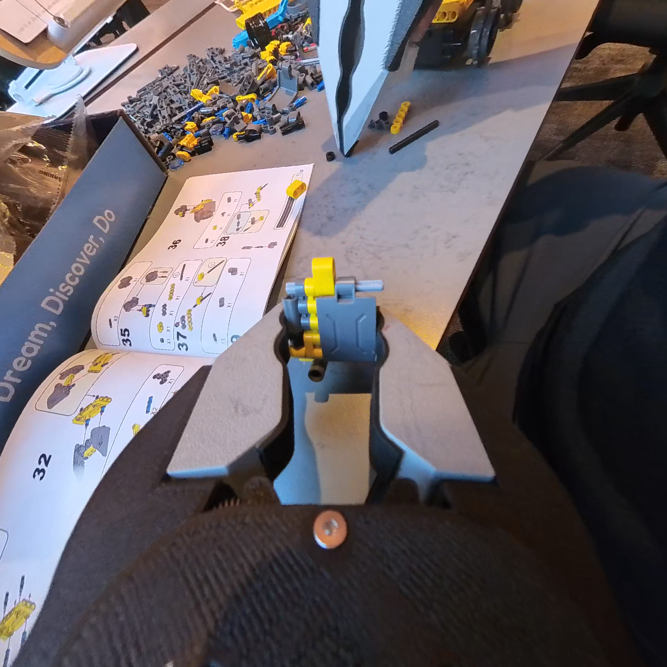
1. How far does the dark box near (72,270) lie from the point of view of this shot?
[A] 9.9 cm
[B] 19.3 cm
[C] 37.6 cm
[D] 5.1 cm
[B]
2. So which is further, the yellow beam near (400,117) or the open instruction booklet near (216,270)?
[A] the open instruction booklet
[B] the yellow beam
[B]
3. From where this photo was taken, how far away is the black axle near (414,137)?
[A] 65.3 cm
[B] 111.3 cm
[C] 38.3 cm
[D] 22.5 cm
[D]
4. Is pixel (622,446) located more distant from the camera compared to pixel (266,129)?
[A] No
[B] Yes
[A]
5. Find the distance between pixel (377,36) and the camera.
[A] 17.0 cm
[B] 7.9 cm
[A]
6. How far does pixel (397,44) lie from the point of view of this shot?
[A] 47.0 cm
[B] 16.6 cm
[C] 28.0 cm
[B]
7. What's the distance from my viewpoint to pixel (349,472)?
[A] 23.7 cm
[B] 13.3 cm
[B]
